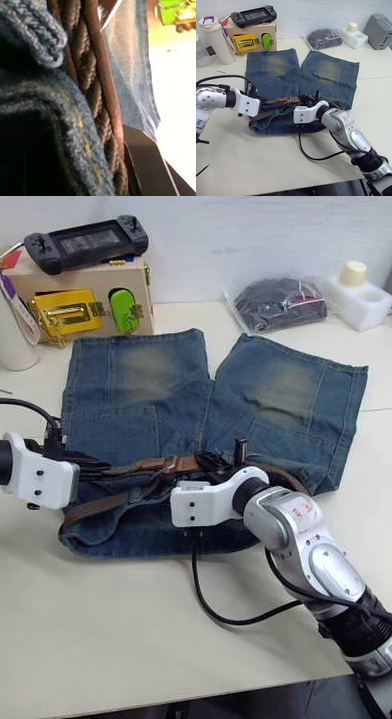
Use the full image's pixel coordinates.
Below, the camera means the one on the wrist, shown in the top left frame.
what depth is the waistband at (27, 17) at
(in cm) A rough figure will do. Approx. 6 cm
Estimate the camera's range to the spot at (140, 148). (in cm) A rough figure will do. Approx. 7 cm
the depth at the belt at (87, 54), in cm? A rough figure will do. Approx. 7 cm
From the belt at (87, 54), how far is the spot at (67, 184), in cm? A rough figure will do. Approx. 2 cm
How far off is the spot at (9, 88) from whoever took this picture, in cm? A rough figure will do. Approx. 6 cm
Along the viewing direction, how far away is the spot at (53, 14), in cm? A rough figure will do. Approx. 7 cm
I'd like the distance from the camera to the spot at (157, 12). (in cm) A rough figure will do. Approx. 60 cm
